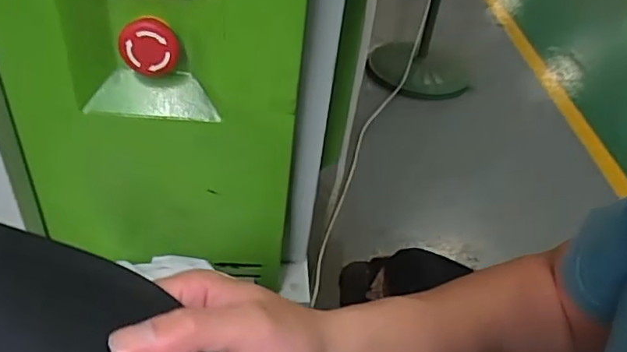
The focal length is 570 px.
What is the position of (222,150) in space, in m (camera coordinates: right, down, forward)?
(-0.069, -0.018, 0.428)

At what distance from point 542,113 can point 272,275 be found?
2025 millimetres

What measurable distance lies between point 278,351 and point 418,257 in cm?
53.6

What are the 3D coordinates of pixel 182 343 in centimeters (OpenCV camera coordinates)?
(-6.2, 7.9, 26.2)

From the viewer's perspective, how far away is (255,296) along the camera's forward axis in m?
0.309

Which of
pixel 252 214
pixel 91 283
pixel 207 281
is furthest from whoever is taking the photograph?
pixel 252 214

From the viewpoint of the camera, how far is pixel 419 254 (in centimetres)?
79.8

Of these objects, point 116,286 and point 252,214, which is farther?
point 252,214

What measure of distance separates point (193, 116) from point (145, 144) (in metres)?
0.046

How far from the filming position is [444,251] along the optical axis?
1.653 meters

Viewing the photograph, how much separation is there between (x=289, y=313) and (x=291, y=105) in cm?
15.3

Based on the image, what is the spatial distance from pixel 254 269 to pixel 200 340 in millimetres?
244

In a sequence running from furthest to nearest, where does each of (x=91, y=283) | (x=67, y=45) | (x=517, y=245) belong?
(x=517, y=245), (x=67, y=45), (x=91, y=283)

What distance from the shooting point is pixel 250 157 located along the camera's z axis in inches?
17.18

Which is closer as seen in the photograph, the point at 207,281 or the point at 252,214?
the point at 207,281

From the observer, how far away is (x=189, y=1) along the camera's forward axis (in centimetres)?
36.4

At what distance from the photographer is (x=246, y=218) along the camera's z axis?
18.90 inches

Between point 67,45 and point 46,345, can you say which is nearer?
point 46,345

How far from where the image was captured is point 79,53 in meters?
0.376

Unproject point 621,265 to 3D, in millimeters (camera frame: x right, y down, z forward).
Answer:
(178, 53, 329)

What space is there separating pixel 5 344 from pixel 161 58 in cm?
20.5

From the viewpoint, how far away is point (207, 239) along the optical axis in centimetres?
49.1

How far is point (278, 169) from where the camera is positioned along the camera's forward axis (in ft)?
1.472
